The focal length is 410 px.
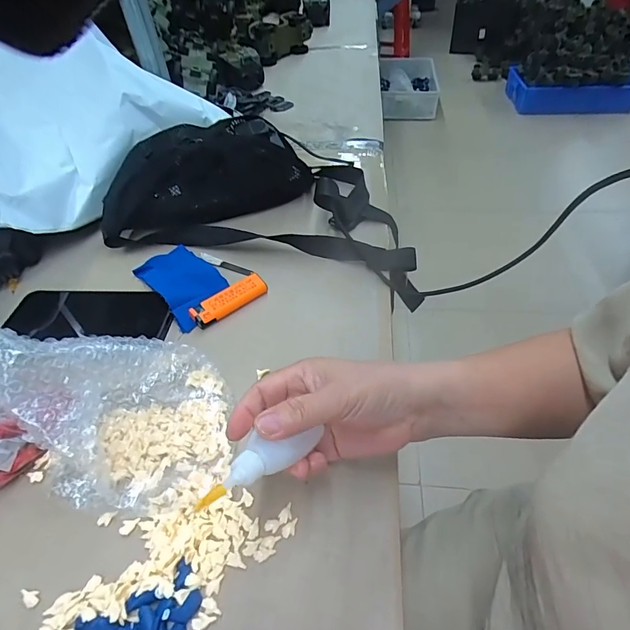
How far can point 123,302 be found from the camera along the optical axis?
43.9cm

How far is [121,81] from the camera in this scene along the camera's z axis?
0.541 metres

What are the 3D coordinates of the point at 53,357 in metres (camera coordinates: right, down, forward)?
(-0.177, 0.029, 0.277)

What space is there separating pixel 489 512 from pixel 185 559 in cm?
29.7

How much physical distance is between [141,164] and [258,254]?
18.5cm

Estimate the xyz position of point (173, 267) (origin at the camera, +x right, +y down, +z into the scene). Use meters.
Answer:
(-0.155, -0.052, 0.449)

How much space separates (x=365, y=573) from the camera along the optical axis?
25.9cm

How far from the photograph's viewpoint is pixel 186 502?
0.286m

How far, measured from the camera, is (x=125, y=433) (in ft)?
1.060

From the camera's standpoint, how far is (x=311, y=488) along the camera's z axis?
0.290 metres

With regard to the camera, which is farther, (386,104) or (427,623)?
(386,104)

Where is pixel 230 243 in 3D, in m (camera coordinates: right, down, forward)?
(-0.101, -0.086, 0.488)

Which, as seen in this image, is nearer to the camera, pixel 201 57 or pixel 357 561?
pixel 357 561

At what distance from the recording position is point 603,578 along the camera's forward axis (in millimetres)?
182

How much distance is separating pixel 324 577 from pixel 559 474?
0.502 feet

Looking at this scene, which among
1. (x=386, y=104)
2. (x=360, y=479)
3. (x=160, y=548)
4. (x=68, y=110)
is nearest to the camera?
(x=160, y=548)

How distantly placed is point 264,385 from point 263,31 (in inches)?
40.71

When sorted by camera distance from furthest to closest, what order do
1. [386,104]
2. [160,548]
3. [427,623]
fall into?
[386,104] > [427,623] > [160,548]

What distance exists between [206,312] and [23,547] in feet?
0.728

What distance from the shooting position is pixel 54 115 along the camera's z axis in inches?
20.22

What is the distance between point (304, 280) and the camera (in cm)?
45.6

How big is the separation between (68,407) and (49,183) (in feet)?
1.135
